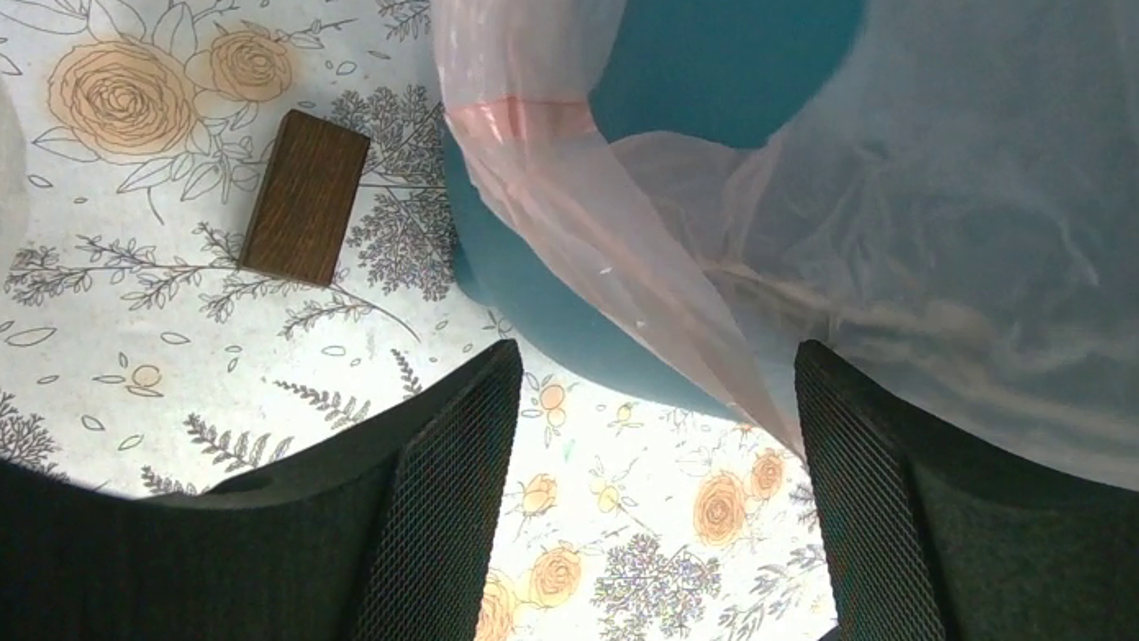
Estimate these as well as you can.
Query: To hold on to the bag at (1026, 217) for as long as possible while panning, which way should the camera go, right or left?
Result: Right
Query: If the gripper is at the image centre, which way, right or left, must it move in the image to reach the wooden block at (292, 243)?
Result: Left
